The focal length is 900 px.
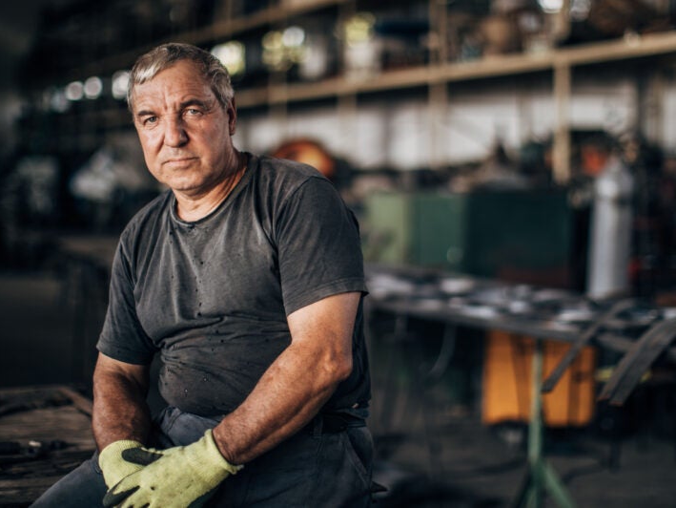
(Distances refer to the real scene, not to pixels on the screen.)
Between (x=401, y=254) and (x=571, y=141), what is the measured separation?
145 inches

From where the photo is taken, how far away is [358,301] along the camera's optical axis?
6.82ft

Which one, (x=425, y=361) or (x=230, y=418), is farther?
(x=425, y=361)

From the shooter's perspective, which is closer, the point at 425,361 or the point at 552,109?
the point at 425,361

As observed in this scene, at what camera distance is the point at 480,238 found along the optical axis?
20.6 ft

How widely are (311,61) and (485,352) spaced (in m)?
7.96

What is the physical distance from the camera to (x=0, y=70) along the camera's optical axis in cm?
2462

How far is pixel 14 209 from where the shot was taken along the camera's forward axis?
1438 cm

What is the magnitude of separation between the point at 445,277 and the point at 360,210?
3046 millimetres

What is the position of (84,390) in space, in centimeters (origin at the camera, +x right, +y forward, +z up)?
(-82, 296, -44)

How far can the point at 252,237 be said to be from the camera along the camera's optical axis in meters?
2.17

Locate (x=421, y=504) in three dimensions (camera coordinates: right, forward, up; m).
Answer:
(0.41, 4.44, -1.23)

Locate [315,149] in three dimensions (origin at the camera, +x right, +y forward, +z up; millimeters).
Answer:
(-190, 7579, 874)

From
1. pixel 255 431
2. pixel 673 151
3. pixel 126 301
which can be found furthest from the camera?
pixel 673 151

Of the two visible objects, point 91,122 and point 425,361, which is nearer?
point 425,361

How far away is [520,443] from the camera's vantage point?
18.1 ft

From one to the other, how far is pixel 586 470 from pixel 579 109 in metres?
7.53

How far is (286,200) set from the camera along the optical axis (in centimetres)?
214

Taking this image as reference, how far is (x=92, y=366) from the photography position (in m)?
7.03

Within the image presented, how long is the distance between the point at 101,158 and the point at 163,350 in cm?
743

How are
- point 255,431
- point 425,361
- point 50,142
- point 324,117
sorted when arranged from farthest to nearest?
1. point 50,142
2. point 324,117
3. point 425,361
4. point 255,431

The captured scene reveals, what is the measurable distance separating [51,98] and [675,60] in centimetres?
2140

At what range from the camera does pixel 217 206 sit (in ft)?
7.44
